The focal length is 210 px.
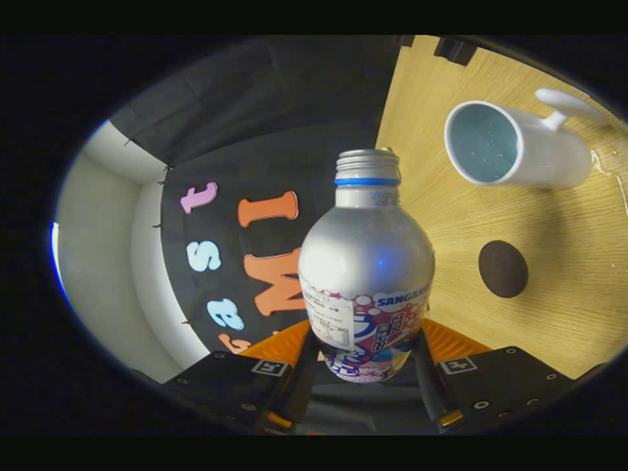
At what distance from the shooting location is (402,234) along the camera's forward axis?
0.08 m

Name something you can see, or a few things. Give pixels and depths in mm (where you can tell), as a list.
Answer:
- black cloth booth wall (274, 131): 745 mm
- white cup (519, 147)
- wooden table (575, 275)
- round dark coaster (503, 268): 143 mm
- white wall panel (104, 262)
- silver bottle (365, 262): 74 mm

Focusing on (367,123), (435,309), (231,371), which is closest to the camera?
(231,371)

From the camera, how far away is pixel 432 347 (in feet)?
0.26

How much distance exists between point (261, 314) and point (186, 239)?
0.50 metres

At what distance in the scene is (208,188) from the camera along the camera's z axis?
820 mm

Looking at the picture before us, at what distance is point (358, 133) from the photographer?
69.4 centimetres

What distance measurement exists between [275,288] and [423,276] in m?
0.76

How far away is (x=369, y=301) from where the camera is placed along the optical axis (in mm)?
76

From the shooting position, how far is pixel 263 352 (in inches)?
3.66

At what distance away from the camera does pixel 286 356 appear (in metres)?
0.09

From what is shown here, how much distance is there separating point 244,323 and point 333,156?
834 millimetres

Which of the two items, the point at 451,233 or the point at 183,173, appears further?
the point at 183,173

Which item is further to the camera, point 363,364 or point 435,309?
point 435,309

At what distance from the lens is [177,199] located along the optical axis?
2.799 ft

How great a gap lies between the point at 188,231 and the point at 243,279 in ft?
1.18

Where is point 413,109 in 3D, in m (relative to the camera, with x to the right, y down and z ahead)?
(0.140, -0.230, 0.253)

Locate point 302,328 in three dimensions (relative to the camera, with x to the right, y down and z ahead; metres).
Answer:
(-0.009, 0.065, 0.121)
